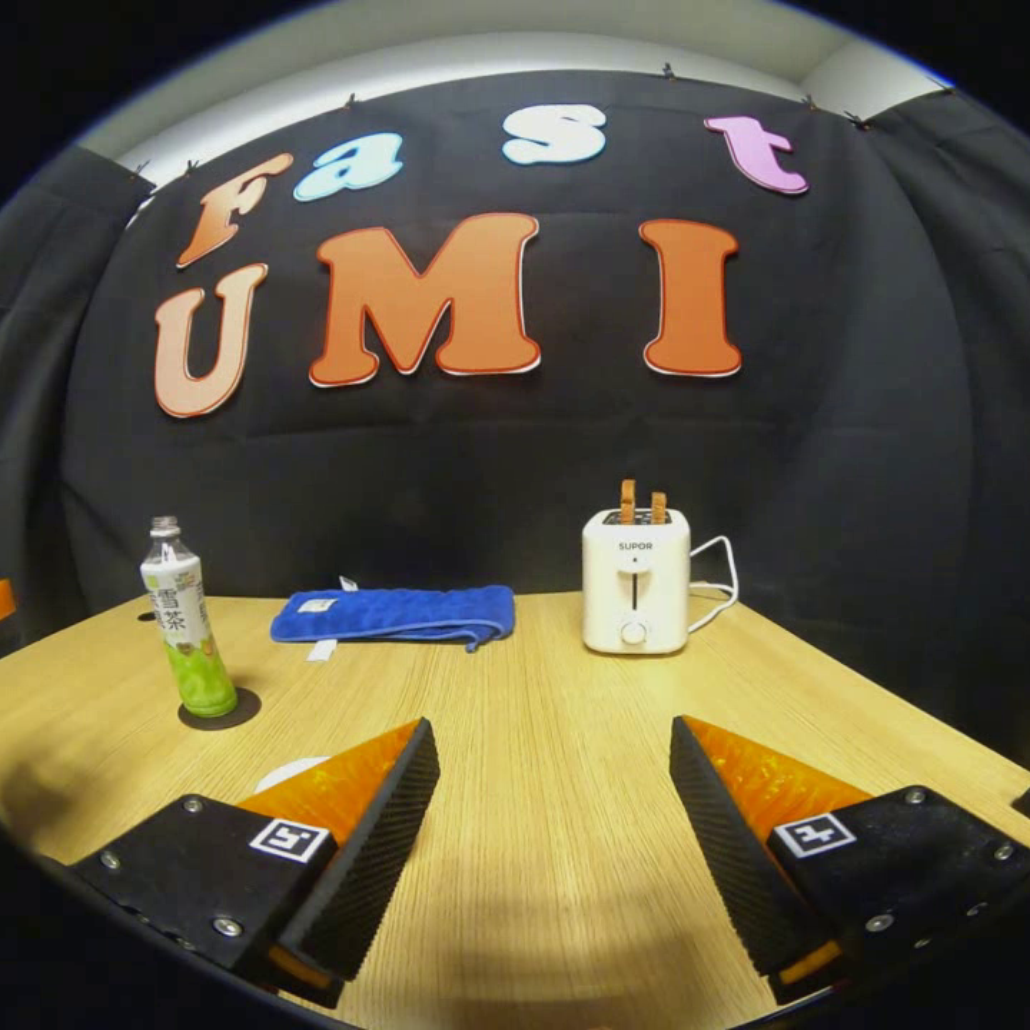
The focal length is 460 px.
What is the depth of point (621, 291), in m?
0.773
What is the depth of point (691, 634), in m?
0.671
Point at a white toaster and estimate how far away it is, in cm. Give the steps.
Position in the image: (635, 555)
Edges: (582, 580), (688, 580)
Span in the image = 688 - 582 = 106 px
True span ≈ 13.9 cm
Distance = focal length · true span / span in the image = 460 · 13.9 / 106 = 60.3 cm
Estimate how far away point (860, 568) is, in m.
0.768
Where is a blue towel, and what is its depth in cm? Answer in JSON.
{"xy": [469, 617], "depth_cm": 70.2}
